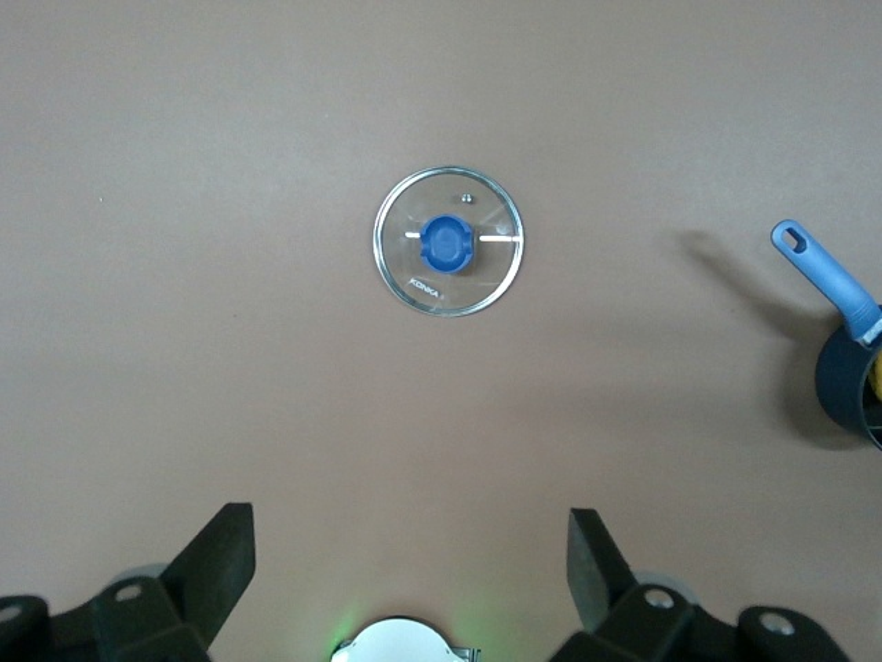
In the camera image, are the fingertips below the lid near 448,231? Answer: yes
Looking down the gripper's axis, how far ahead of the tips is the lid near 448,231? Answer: about 41.8 cm
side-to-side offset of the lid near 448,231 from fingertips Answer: right by 1.3 cm
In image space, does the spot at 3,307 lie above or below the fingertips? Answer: above
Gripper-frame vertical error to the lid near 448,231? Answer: up by 13.9 cm
